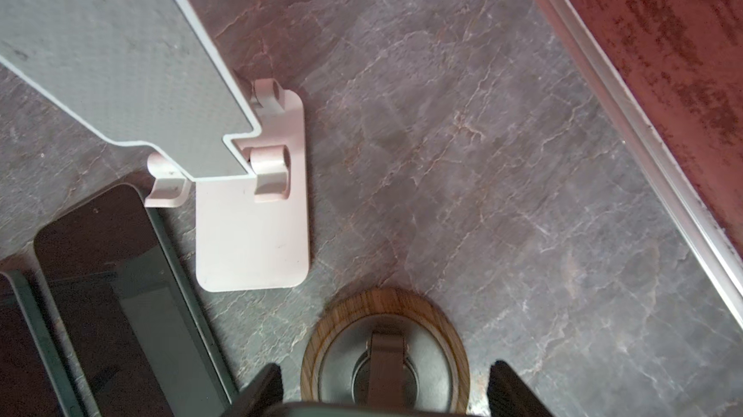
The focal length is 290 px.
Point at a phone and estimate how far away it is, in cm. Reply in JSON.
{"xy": [116, 283], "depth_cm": 16.8}
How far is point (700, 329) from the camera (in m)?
0.166
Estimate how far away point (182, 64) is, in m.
0.089
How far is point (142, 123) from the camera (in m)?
0.110
